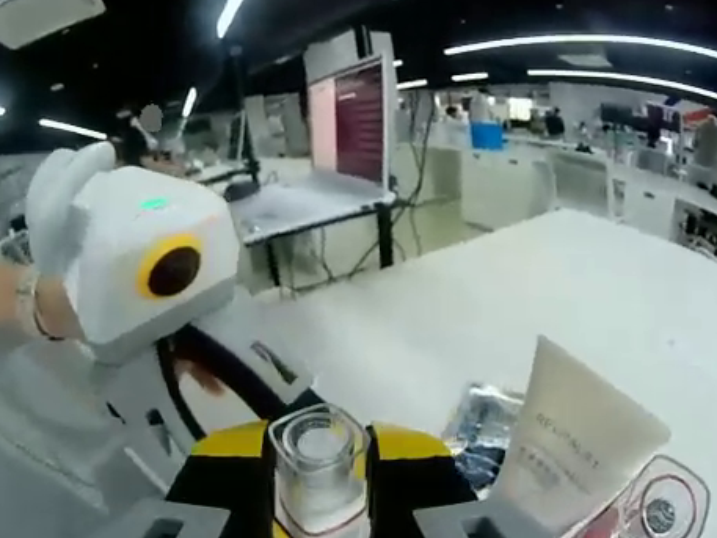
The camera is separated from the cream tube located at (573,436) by 3.3 in.
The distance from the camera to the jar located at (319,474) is 3.5 in.
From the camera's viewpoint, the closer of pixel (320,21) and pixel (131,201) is pixel (131,201).
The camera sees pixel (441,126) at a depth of 119.9 in.
